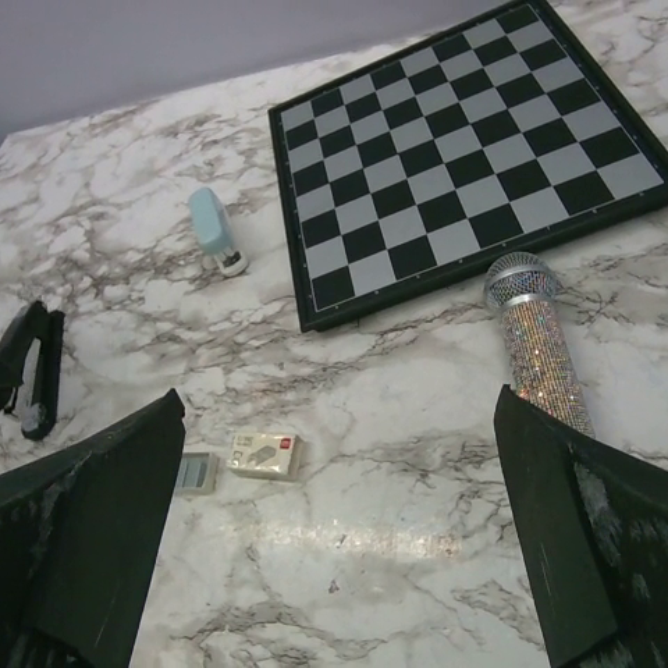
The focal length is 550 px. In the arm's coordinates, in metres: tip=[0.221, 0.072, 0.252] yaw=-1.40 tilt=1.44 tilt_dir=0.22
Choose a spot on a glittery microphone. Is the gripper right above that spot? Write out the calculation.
Glittery microphone: at (521, 285)
Spot straight below the gripper: (479, 561)
Offset right in the picture ≈ 0.057 m
Offset up in the picture ≈ 0.167 m
Picture right, in the arm's axes = (cos(yaw), sin(yaw)) = (cos(-1.40), sin(-1.40)) = (0.170, -0.985)
Picture up, in the arm's axes = (-sin(yaw), cos(yaw)) = (0.985, 0.170)
Move = offset right * picture right + offset up * picture up = 0.057 * (0.170, -0.985) + 0.167 * (0.985, 0.170) = (0.174, -0.028) m
Target = tip + move = (0.221, 0.072) + (0.174, -0.028) = (0.395, 0.044) m
Distance to move = sqrt(0.174^2 + (-0.028)^2) = 0.176 m
Lined up (within 0.02 m)? 0.176 >= 0.02, so no
